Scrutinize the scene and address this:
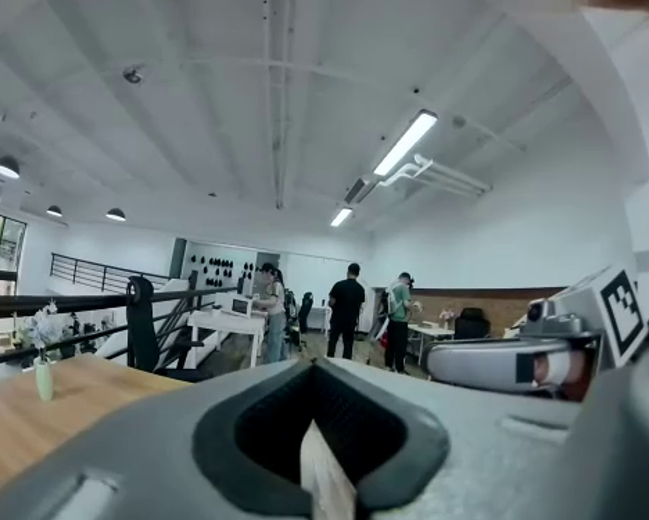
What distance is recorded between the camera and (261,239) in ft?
18.768

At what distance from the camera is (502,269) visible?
2.343 metres

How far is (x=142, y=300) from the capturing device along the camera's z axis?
3.363 ft

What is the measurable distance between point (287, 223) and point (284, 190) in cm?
138.4

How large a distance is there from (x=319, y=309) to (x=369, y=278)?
175.6 centimetres

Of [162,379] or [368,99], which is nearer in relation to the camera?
[162,379]

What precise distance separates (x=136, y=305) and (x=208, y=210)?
17.023 ft

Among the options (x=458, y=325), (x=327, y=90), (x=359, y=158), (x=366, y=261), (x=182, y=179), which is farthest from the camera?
(x=366, y=261)

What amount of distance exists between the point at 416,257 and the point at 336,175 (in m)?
2.347

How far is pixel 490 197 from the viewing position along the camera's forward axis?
2.558m

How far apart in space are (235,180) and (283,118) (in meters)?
2.782

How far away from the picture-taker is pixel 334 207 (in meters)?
5.359

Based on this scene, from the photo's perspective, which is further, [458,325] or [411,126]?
[458,325]

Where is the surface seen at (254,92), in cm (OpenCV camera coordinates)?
(-88.2, -217.7, 218.6)

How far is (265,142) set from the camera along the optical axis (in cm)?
321.2

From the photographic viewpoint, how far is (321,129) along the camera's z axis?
9.012 ft

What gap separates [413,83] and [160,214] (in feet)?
21.380

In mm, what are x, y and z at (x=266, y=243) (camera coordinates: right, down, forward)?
(-1619, -472, 5744)

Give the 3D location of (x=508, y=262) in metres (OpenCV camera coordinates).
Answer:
(2.408, 0.039, 2.265)

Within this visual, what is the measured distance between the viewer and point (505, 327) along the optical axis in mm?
2205

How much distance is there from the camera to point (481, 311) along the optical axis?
259.3cm

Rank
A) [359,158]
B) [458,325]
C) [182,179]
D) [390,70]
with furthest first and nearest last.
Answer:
[182,179]
[359,158]
[458,325]
[390,70]

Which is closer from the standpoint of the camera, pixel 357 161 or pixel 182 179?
pixel 357 161
